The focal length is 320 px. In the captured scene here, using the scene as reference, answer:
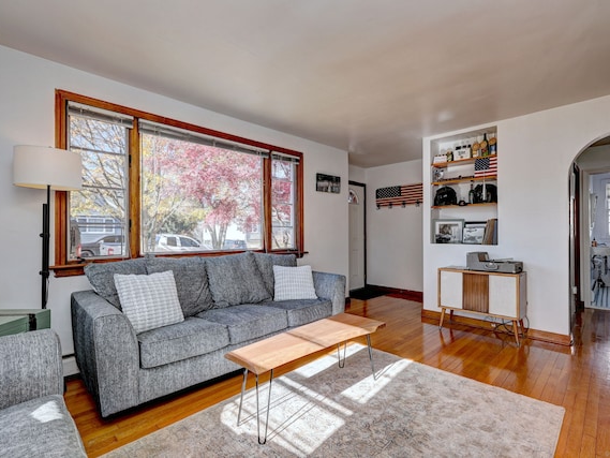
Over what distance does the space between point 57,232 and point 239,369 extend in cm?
181

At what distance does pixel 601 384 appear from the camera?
7.72 feet

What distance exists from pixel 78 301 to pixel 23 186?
2.91ft

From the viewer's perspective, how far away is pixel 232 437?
72.6 inches

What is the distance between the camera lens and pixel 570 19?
6.29 ft

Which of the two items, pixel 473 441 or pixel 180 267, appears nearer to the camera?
pixel 473 441

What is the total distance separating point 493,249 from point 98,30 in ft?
14.1

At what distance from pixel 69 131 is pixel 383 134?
3447 mm

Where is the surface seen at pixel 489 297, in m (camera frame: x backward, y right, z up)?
(-3.42, 2.03, -0.75)

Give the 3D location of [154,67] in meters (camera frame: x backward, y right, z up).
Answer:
(-2.63, -1.20, 1.30)

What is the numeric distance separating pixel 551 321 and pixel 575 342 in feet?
0.95

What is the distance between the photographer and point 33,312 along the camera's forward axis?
2190 millimetres

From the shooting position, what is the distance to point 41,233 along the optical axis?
100 inches

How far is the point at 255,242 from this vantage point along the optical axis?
403 cm

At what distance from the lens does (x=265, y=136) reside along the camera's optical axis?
410 centimetres

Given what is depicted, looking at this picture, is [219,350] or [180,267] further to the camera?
[180,267]

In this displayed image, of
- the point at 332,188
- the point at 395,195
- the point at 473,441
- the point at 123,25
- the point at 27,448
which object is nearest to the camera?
the point at 27,448

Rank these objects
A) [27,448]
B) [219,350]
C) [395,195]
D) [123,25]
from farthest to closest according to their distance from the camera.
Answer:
[395,195] → [219,350] → [123,25] → [27,448]

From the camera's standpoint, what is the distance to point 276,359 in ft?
6.09

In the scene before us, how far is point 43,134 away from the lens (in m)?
2.57

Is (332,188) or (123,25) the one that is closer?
(123,25)

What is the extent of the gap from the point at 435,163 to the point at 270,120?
230 cm

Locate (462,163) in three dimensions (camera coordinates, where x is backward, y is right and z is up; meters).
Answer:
(-4.25, 2.15, 0.89)
